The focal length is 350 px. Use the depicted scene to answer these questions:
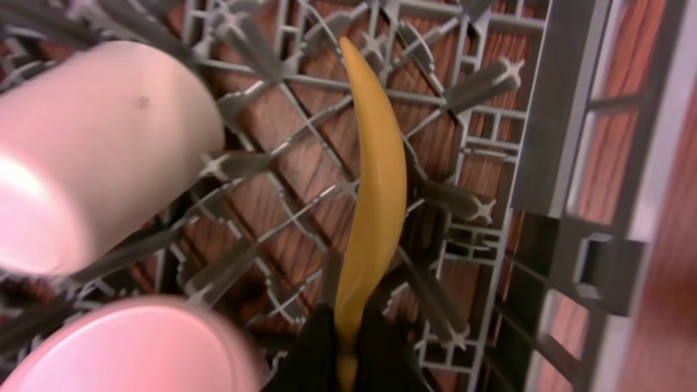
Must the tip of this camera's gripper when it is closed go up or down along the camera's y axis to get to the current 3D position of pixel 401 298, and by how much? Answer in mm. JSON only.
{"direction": "down", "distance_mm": 33}

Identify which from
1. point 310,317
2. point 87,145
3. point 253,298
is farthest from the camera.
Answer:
point 253,298

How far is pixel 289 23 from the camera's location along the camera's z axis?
20.8 centimetres

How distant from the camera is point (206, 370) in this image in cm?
14.4

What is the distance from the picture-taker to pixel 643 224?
13.0cm

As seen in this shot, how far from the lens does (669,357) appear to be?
24.3 centimetres

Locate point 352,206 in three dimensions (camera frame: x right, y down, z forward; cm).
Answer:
(0.4, 0.8, 22.6)

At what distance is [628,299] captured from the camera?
0.13 m

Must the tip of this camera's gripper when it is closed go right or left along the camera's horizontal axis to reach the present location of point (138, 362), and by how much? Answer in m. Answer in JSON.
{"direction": "left", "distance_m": 0.083}

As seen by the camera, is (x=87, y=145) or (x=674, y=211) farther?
(x=674, y=211)

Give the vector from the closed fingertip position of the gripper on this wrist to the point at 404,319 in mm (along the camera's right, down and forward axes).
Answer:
(39, 46, 134)

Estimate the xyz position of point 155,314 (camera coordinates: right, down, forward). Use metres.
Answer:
(-0.084, 0.053, 0.154)

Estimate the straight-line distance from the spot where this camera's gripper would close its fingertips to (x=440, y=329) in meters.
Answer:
0.08

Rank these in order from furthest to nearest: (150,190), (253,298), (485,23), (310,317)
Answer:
(253,298), (485,23), (150,190), (310,317)

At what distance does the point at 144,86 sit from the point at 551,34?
0.21 meters

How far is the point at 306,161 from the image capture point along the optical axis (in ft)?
0.73

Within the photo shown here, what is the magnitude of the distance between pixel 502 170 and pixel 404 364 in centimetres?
18.6

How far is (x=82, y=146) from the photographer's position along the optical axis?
11.8cm

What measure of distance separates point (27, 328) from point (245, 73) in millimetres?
179

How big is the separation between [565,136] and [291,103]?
0.15 meters

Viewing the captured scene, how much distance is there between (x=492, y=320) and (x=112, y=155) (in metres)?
0.22

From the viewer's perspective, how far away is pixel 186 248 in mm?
222

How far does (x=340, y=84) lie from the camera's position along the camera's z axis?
0.684 feet

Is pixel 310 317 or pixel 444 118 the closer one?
pixel 310 317

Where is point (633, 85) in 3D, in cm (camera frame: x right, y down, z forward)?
(18.7, -7.1, 22.7)

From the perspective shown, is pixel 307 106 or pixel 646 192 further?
pixel 307 106

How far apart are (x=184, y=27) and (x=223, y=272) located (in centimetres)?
14.7
